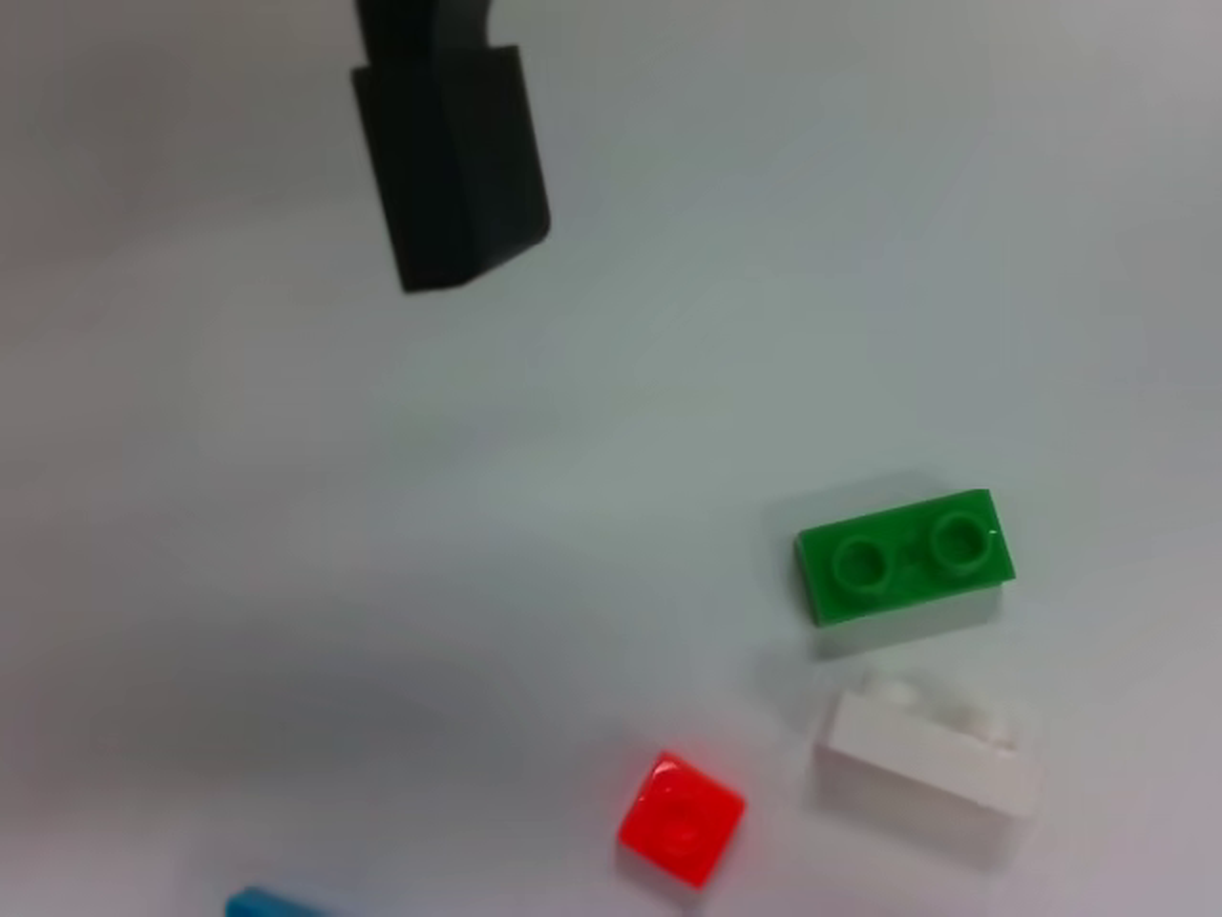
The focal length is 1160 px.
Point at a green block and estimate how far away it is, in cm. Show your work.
Location: (936, 549)
Edge pixels: (806, 580), (1001, 533)
Span in the image = √((1001 - 806)² + (580 - 533)²) = 201 px
True span ≈ 3.2 cm
Depth = focal length × true span / span in the image = 1160 × 3.2 / 201 = 18.5 cm
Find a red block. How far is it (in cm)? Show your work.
Location: (680, 822)
Edge pixels: (638, 795), (726, 846)
Span in the image = √((726 - 638)² + (846 - 795)²) = 102 px
True span ≈ 1.6 cm
Depth = focal length × true span / span in the image = 1160 × 1.6 / 102 = 18.2 cm
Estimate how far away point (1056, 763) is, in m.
0.19
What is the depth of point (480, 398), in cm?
20.5
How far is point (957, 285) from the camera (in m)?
0.20
